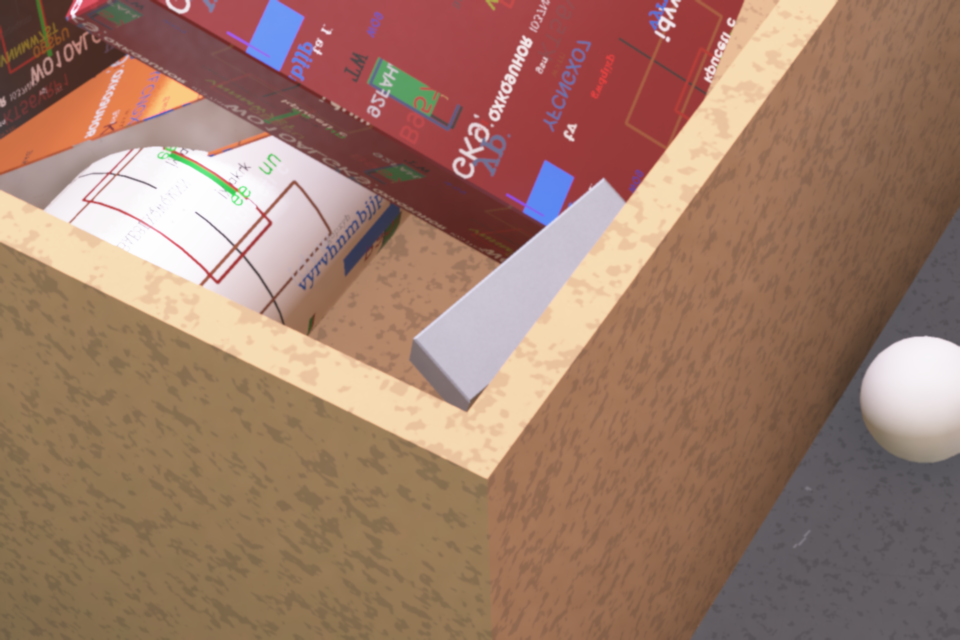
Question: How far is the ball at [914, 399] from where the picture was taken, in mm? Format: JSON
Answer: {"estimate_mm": 640}

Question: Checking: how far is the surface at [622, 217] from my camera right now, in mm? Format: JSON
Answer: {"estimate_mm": 441}

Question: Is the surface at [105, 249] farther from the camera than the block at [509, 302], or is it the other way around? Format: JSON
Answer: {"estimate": "block at [509, 302]"}

